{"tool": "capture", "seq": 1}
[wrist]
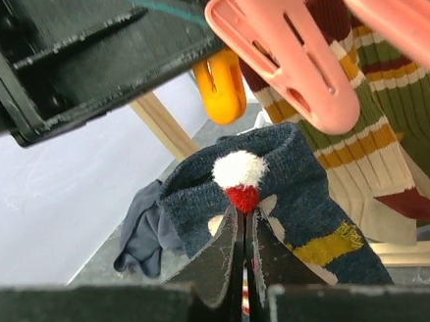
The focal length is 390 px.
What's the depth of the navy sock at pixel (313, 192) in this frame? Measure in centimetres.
15.6 cm
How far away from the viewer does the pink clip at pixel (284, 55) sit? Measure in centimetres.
11.2 cm
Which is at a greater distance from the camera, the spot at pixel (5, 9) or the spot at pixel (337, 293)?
the spot at pixel (5, 9)
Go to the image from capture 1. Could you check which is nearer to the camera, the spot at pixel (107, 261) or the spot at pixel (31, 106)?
the spot at pixel (31, 106)
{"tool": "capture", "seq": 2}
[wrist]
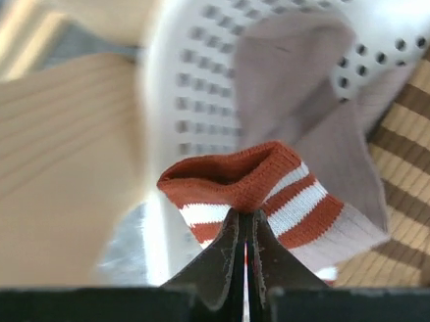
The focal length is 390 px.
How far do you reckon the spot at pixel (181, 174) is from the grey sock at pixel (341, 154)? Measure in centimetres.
9.3 cm
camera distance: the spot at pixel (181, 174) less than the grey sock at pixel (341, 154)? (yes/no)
yes
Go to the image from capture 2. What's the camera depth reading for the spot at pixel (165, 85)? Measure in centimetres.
18.3 cm
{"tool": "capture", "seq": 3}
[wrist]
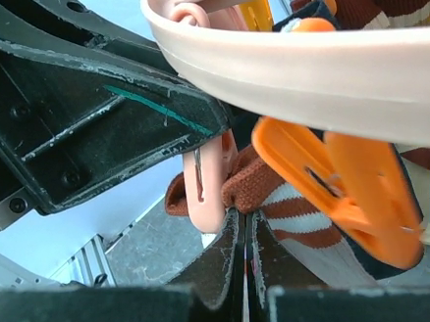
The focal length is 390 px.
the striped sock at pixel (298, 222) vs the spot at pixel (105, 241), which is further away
the spot at pixel (105, 241)
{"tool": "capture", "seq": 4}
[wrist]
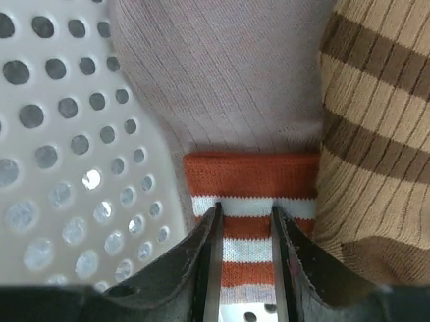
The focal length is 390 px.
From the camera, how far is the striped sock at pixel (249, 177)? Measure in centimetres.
13.9 cm
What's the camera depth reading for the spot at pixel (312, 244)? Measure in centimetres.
10.2 cm
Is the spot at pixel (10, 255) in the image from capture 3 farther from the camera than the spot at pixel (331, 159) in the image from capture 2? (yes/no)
yes
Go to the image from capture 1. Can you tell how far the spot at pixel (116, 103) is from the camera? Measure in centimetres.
14.3 cm
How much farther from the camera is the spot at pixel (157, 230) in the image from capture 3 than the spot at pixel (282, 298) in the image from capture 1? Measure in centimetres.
78.0 cm
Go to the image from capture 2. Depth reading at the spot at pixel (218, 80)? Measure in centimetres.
21.1 cm
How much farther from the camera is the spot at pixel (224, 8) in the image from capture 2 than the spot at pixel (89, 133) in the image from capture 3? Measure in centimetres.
4.1 cm
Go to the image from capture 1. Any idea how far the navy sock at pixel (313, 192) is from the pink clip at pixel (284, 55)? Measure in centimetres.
6.6 cm
